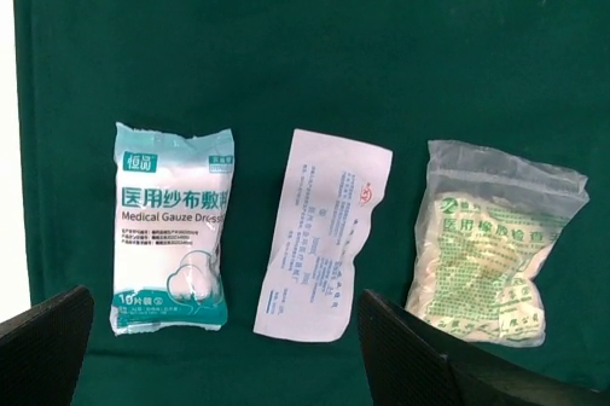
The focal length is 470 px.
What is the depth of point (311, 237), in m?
0.251
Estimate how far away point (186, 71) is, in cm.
22.9
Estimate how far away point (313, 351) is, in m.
0.278
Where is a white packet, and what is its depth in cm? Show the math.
Position in the image: (335, 180)
Endpoints: (302, 341), (344, 139)
Span in the image = √((344 - 302)² + (341 - 139)²) = 206 px
True span ≈ 11.4 cm
Distance = focal length × true span / span in the image = 470 × 11.4 / 206 = 26.0 cm
